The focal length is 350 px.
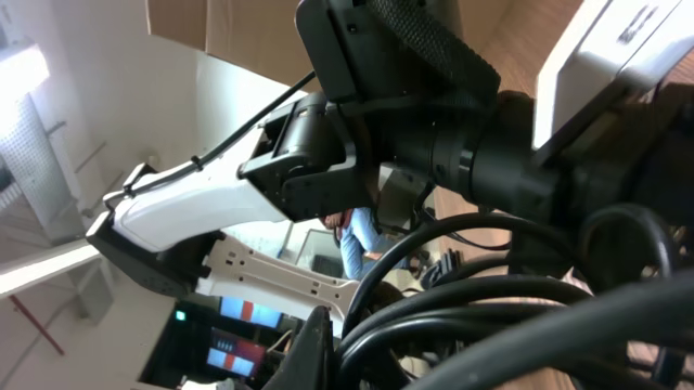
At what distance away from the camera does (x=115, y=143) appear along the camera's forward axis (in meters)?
3.384

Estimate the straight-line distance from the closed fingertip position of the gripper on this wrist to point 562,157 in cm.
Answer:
10.3

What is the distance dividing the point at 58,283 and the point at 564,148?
4566mm

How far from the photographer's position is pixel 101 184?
137.44 inches

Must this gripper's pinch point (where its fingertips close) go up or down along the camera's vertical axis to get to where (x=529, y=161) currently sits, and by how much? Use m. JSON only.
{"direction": "up", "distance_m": 0.048}

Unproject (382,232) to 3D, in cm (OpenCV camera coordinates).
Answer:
(27.5, 27.5, 251.6)

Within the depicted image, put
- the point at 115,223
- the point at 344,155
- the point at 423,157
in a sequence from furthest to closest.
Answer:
the point at 115,223 → the point at 344,155 → the point at 423,157

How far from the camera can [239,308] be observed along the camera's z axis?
73.46 inches

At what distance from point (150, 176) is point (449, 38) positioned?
282 mm

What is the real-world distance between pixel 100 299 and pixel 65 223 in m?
1.164

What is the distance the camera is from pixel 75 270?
11.642 feet

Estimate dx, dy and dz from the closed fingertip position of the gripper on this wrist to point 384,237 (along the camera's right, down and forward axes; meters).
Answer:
(0.288, 0.276, 2.396)

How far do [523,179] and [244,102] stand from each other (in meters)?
3.097

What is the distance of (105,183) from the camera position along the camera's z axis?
3.545 metres

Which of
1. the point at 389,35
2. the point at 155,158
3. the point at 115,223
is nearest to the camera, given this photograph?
the point at 389,35

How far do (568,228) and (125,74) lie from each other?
138.11 inches

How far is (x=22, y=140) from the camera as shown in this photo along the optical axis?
2520 mm

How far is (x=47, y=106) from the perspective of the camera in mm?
2642

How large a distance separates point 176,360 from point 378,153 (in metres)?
4.576

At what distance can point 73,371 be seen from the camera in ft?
11.800

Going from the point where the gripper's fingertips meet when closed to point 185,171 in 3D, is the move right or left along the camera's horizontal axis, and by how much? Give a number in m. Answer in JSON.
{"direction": "left", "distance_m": 0.124}

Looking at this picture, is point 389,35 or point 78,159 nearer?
point 389,35

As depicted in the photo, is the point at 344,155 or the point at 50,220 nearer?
the point at 344,155

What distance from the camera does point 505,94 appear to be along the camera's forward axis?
168 millimetres

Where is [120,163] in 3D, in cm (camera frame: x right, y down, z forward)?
(-224.9, -31.2, 352.4)

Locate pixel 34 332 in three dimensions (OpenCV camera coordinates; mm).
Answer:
(-2983, 1333, 3359)

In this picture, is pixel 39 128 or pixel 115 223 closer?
pixel 115 223
